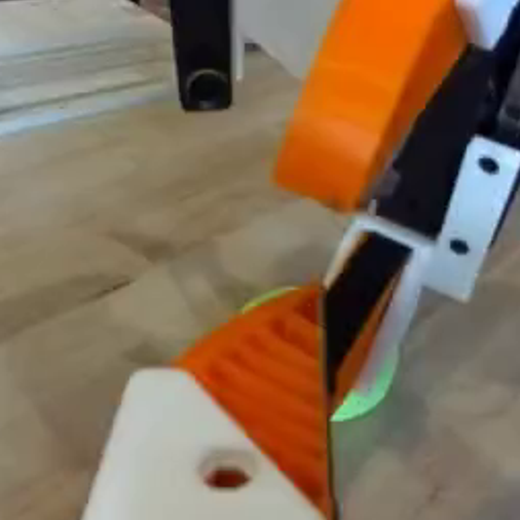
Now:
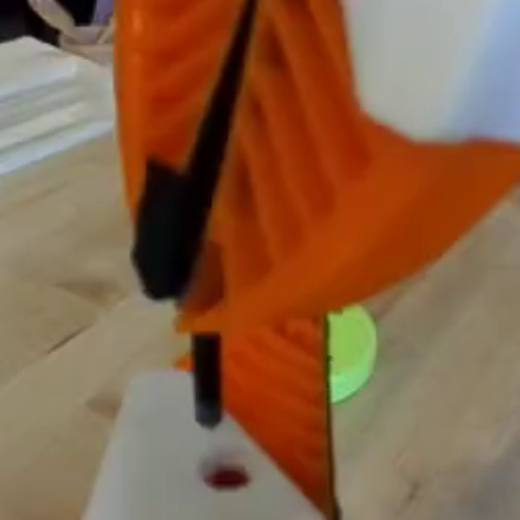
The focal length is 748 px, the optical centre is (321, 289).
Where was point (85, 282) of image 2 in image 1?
[136, 237]
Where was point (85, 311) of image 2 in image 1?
[134, 264]
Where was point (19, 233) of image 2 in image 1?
[77, 178]
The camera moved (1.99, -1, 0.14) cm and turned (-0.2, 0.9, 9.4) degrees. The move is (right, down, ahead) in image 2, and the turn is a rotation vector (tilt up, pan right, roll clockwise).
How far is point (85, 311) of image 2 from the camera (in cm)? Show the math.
Match in image 1: (134, 264)
Lens distortion: small
Without the rotation = (134, 264) rotated by (0.2, -0.9, -9.4) degrees = (120, 293)
Shift in x = 120 - 85 = 35 px
Pixels from centre = 120 - 321 = -201 px
Depth = (focal length × move right - pixels from centre × move ahead) / shift = (748 × 1.99 - (-201) × 0.14) / 35 = (1488.52 - (-28.14)) / 35 = 1516.66 / 35 = 43.3 cm
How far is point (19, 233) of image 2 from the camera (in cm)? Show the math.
Match in image 1: (77, 178)
Lens distortion: small
Without the rotation = (77, 178) rotated by (0.2, -0.9, -9.4) degrees = (49, 217)
Shift in x = 49 - 19 = 30 px
Pixels from centre = 49 - 321 = -272 px
Depth = (focal length × move right - pixels from centre × move ahead) / shift = (748 × 1.99 - (-272) × 0.14) / 30 = (1488.52 - (-38.08)) / 30 = 1526.6 / 30 = 50.9 cm
